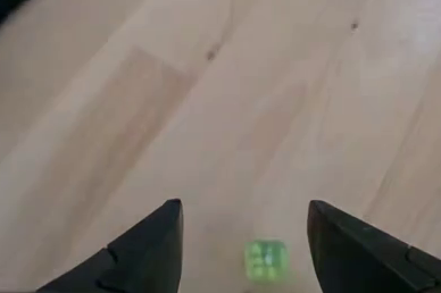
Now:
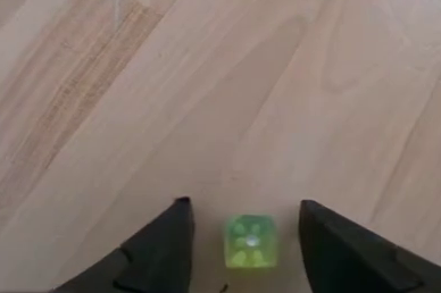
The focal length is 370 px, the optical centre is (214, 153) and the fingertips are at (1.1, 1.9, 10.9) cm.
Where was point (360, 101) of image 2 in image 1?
[349, 151]
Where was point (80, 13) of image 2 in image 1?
[130, 76]
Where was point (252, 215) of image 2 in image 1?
[267, 240]
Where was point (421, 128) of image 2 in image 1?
[393, 172]
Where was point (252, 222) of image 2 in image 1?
[267, 245]
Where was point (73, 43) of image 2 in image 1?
[125, 101]
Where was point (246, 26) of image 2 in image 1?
[261, 90]
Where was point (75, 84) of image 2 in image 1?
[129, 134]
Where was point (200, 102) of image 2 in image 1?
[226, 150]
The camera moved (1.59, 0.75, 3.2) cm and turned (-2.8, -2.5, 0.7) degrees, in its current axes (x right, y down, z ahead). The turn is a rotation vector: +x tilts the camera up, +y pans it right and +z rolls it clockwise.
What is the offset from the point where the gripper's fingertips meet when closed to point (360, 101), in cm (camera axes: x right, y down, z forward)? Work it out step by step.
Match in image 1: (349, 151)
Lens distortion: small
Without the rotation = (349, 151) rotated by (2.8, 2.5, -0.7) degrees = (368, 131)
Disparity in y = 131 - 101 = 30 px
Pixels from centre = 131 - 153 = -22 px
Depth = (focal length * move down - pixels from centre * move ahead) / disparity = (370 * 0.75 - (-22) * 3.2) / 30 = (277.5 - (-70.4)) / 30 = 347.9 / 30 = 11.6 cm
Right of the camera = (x - centre x) * depth / focal length = (360 - 214) * 11.6 / 370 = 4.6 cm
Down from the camera = (y - centre y) * depth / focal length = (101 - 153) * 11.6 / 370 = -1.6 cm
Offset = (right, down, depth) - fingertips = (4.6, -1.6, 11.6) - (1.1, 1.9, 10.9) = (3.5, -3.5, 0.7) cm
Between the fingers? no
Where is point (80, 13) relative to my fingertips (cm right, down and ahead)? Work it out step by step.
Match in image 1: (130, 76)
Lens distortion: small
Without the rotation = (130, 76) rotated by (2.8, 2.5, -0.7) degrees = (145, 59)
Disparity in x = 145 - 80 = 65 px
Pixels from centre = 145 - 214 = -69 px
Depth = (focal length * move right - pixels from centre * move ahead) / disparity = (370 * 1.59 - (-69) * 3.2) / 65 = (588.3 - (-220.8)) / 65 = 809.1 / 65 = 12.4 cm
Right of the camera = (x - centre x) * depth / focal length = (80 - 214) * 12.4 / 370 = -4.5 cm
Down from the camera = (y - centre y) * depth / focal length = (13 - 153) * 12.4 / 370 = -4.7 cm
Offset = (right, down, depth) - fingertips = (-4.5, -4.7, 12.4) - (1.1, 1.9, 10.9) = (-5.6, -6.6, 1.5) cm
Between the fingers? no
